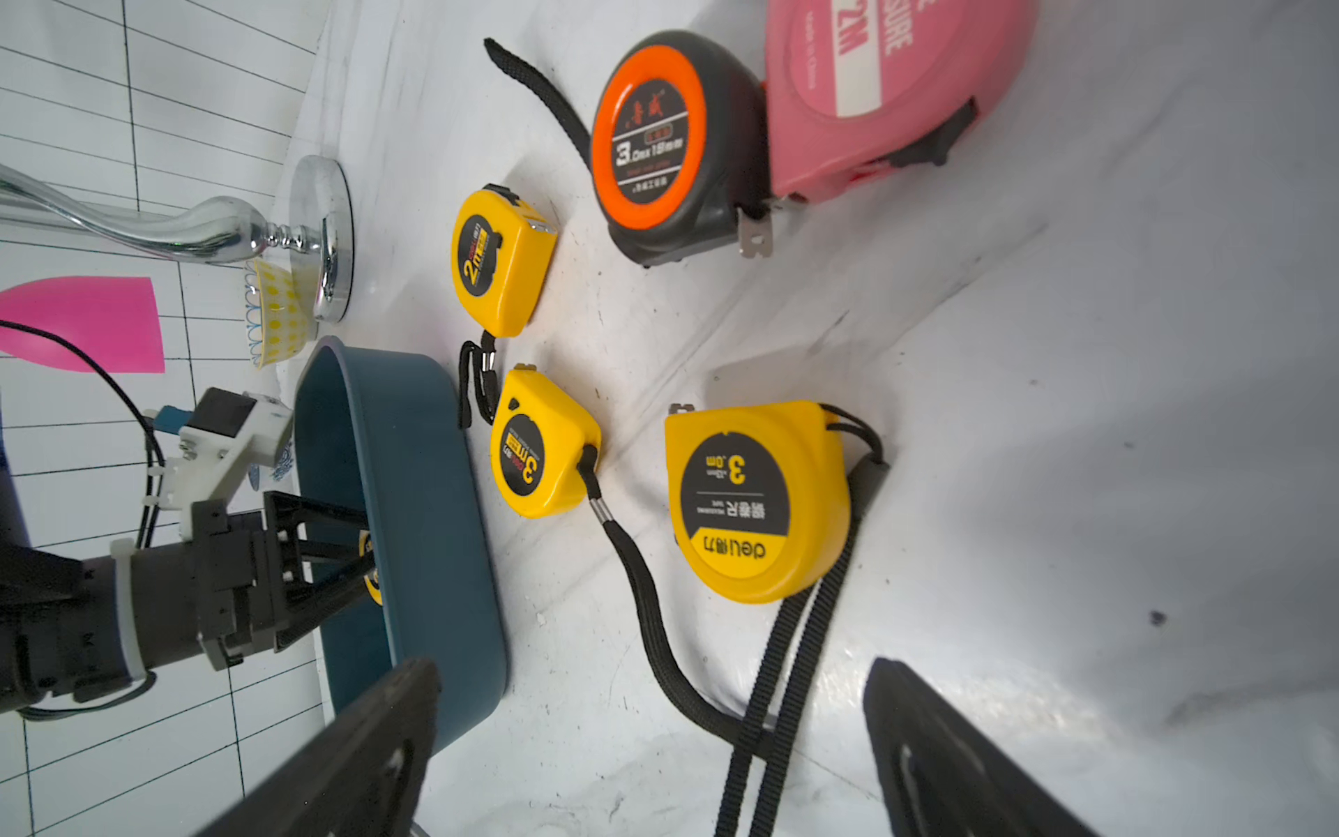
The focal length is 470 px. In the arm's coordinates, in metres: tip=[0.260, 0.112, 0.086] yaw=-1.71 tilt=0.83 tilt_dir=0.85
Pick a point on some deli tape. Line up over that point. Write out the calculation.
Deli tape: at (754, 499)
Going straight down, the gripper lands at: (770, 609)
Error right in the image ≈ -0.005 m
Error up in the image ≈ 0.029 m
Image right, in the arm's axes = (cos(yaw), sin(yaw)) = (cos(-1.71), sin(-1.71)) = (-0.139, -0.990)
Image up, in the arm's axes = (-sin(yaw), cos(yaw)) = (0.990, -0.139)
Move = error right * image right + error up * image up = -0.005 * (-0.139, -0.990) + 0.029 * (0.990, -0.139) = (0.029, 0.001) m
Target = tip + move = (0.260, 0.112) + (0.029, 0.001) = (0.289, 0.113) m
Distance to move = sqrt(0.029^2 + 0.001^2) = 0.029 m
Lined up before moving (within 0.02 m)? 0.029 >= 0.02, so no
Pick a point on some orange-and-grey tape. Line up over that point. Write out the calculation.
Orange-and-grey tape: at (656, 145)
Going straight down, the gripper lands at: (770, 609)
Error right in the image ≈ -0.031 m
Error up in the image ≈ 0.123 m
Image right, in the arm's axes = (cos(yaw), sin(yaw)) = (cos(-1.71), sin(-1.71)) = (-0.139, -0.990)
Image up, in the arm's axes = (-sin(yaw), cos(yaw)) = (0.990, -0.139)
Move = error right * image right + error up * image up = -0.031 * (-0.139, -0.990) + 0.123 * (0.990, -0.139) = (0.126, 0.014) m
Target = tip + move = (0.260, 0.112) + (0.126, 0.014) = (0.386, 0.126) m
Distance to move = sqrt(0.126^2 + 0.014^2) = 0.127 m
Lined up before moving (within 0.02 m)? 0.127 >= 0.02, so no
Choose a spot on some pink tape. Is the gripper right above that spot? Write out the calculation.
Pink tape: at (891, 95)
Going straight down, the gripper lands at: (770, 609)
Error right in the image ≈ 0.028 m
Error up in the image ≈ 0.120 m
Image right, in the arm's axes = (cos(yaw), sin(yaw)) = (cos(-1.71), sin(-1.71)) = (-0.139, -0.990)
Image up, in the arm's axes = (-sin(yaw), cos(yaw)) = (0.990, -0.139)
Move = error right * image right + error up * image up = 0.028 * (-0.139, -0.990) + 0.120 * (0.990, -0.139) = (0.115, -0.044) m
Target = tip + move = (0.260, 0.112) + (0.115, -0.044) = (0.375, 0.068) m
Distance to move = sqrt(0.115^2 + (-0.044)^2) = 0.123 m
Lined up (within 0.02 m)? 0.123 >= 0.02, so no
